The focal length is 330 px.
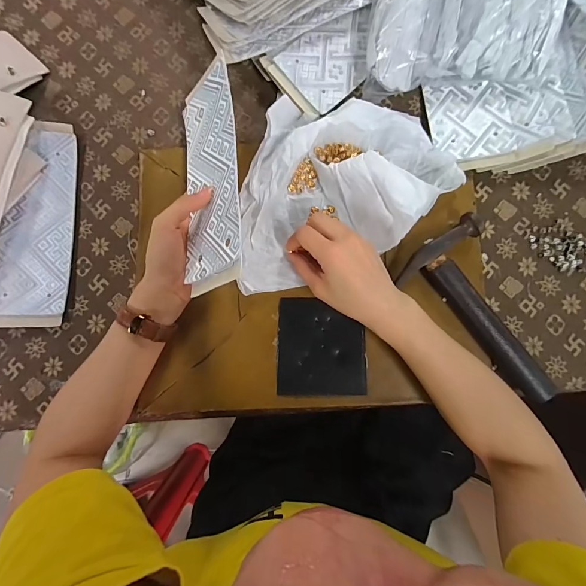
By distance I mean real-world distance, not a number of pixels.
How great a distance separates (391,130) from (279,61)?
0.524ft

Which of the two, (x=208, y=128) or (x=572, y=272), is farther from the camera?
(x=572, y=272)

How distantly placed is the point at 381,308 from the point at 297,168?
0.646 feet

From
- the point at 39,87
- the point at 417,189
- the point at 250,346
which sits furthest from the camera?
the point at 39,87

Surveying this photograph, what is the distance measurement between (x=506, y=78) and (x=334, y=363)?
0.389 metres

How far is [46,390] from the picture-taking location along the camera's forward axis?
0.386m

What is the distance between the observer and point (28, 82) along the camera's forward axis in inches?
16.32

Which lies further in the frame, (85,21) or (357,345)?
(85,21)

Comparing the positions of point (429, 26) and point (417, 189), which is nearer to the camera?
point (417, 189)

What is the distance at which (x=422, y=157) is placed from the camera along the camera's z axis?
381 mm

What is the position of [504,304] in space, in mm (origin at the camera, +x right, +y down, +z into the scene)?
(251, 14, 397)

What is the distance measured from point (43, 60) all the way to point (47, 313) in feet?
1.069

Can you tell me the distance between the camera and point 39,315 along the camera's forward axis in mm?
388

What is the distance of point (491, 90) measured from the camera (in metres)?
0.401

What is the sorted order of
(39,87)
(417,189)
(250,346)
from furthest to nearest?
(39,87), (250,346), (417,189)

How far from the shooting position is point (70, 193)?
0.408 metres

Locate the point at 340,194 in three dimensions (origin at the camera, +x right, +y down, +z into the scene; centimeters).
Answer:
(5.6, -11.4, 38.8)

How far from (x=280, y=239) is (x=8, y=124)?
0.341m

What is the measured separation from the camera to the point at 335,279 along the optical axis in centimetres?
32.5

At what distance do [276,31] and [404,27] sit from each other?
0.148 m

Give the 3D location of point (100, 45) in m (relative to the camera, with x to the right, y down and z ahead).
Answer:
(-0.249, -0.320, 0.432)

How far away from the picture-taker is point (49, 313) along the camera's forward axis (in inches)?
15.29

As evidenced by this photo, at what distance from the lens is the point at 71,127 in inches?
16.29
